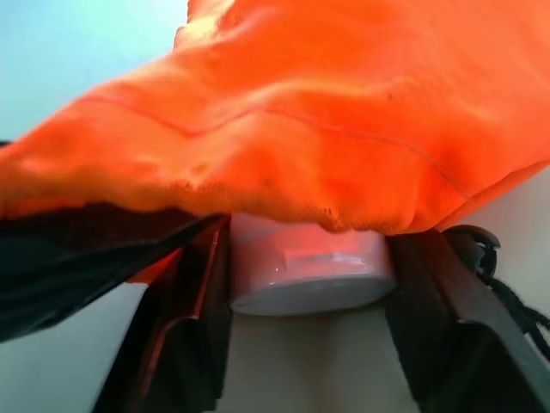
The segment joining the surface at (265, 15) and the surface at (282, 299) has a length of 60 mm.
From where the picture was taken, the surface at (265, 15) is about 69 mm away.
Comparing the surface at (341, 309) and the surface at (176, 84), the smaller distance from the camera belongs to the surface at (176, 84).
The estimated depth of the surface at (282, 299) from the camera is 76 mm.
Along the camera's viewing axis, the surface at (130, 329) is 58 mm out.
A straight line from the surface at (429, 61) to the surface at (176, 84) would be 48 mm long.
The surface at (429, 61) has a depth from the camera of 64 mm.
Along the camera's viewing axis, the surface at (216, 67) is 66 mm out.
